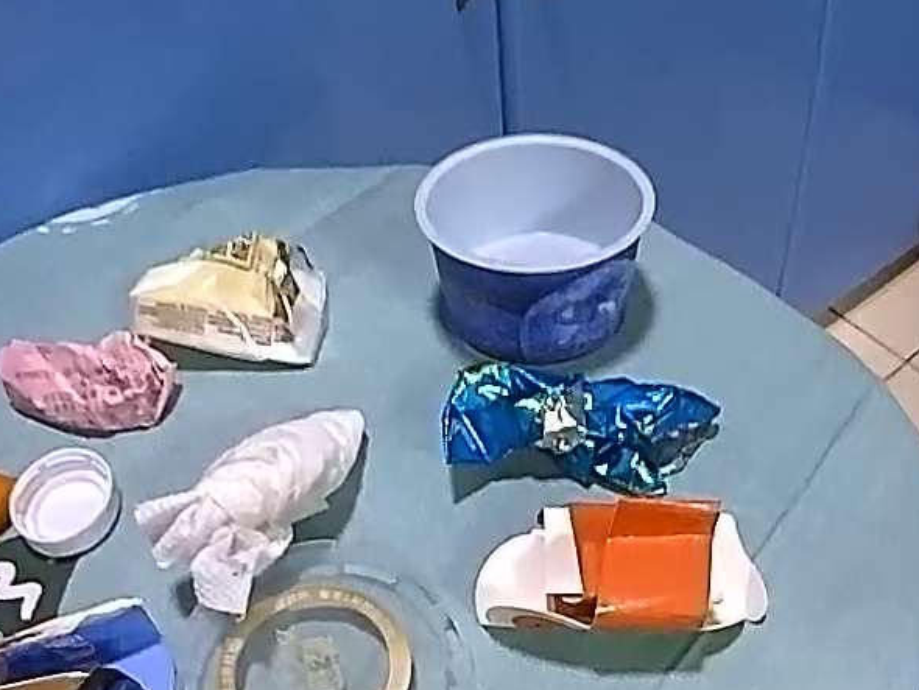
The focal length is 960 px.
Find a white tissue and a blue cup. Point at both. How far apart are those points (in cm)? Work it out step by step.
White tissue: at (284, 472), depth: about 27.5 cm
Blue cup: at (535, 228), depth: about 39.0 cm
Difference in the image plane: about 11.7 cm
Depth difference = 39.0 - 27.5 = 11.5 cm
Straight-line distance = sqrt(difference in the image plane^2 + depth difference^2) = sqrt(11.7^2 + 11.5^2) = 16.4 cm
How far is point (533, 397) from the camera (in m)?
0.30
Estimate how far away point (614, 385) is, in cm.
31.8
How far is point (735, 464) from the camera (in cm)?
31.9
